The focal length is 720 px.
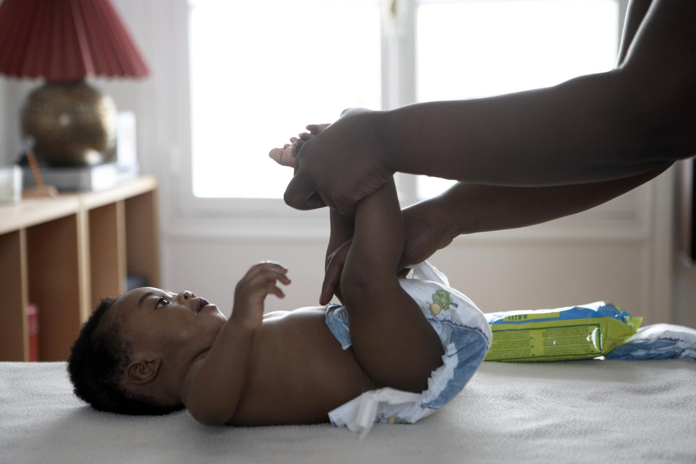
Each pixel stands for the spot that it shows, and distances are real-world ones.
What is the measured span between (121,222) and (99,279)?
0.65 feet

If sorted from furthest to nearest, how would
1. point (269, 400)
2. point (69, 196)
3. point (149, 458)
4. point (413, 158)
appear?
point (69, 196), point (269, 400), point (149, 458), point (413, 158)

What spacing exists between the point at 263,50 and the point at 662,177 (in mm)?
1456

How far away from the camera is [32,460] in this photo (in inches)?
34.6

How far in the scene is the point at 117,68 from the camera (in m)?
2.12

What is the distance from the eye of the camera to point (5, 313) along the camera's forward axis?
68.1 inches

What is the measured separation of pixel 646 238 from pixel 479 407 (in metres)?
1.65

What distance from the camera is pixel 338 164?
2.58 feet

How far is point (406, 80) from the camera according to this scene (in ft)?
8.35

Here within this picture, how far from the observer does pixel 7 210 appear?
5.59 ft

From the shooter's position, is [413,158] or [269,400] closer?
[413,158]

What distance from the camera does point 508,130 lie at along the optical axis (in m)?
0.69

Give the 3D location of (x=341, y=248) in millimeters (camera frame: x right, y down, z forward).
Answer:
(-9, 25, 1080)

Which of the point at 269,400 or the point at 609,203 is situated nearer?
the point at 269,400

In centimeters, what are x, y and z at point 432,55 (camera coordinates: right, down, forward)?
(30, -63, 255)

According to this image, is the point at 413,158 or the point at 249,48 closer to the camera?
the point at 413,158

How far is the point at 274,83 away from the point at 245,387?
1767 millimetres

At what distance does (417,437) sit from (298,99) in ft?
6.14

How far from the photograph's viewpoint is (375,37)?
2.57m

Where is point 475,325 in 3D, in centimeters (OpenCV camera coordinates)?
(19, 14, 110)

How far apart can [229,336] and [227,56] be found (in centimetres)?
186

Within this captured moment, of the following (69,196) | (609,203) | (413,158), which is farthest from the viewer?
(609,203)

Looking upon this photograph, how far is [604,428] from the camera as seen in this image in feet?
3.13
